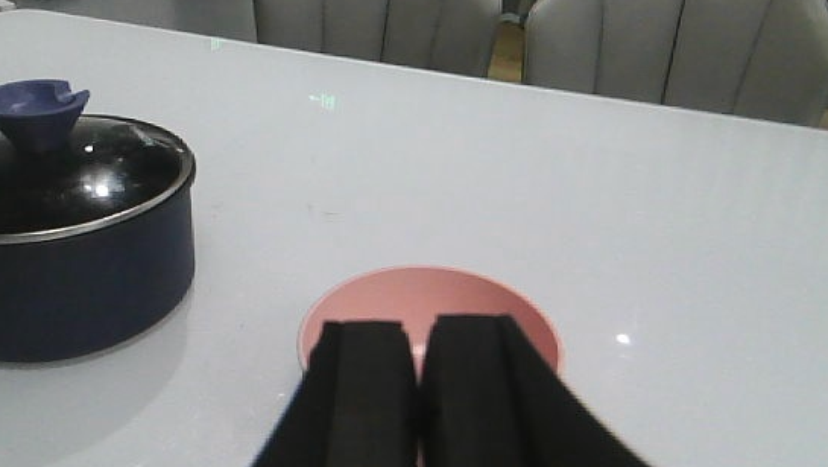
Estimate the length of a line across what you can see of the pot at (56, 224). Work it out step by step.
Real size ≈ 16.6 cm
Opposite edges: (56, 81), (56, 358)
Apparent size = 358 − 81 = 277 px
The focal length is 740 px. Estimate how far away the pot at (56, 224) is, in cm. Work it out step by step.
Depth = focal length × real size / apparent size = 740 × 16.6 / 277 = 44.3 cm
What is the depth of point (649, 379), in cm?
45.1
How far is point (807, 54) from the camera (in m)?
1.031
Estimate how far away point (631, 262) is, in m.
0.567
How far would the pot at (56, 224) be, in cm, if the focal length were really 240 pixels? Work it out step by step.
Depth = focal length × real size / apparent size = 240 × 16.6 / 277 = 14.4 cm
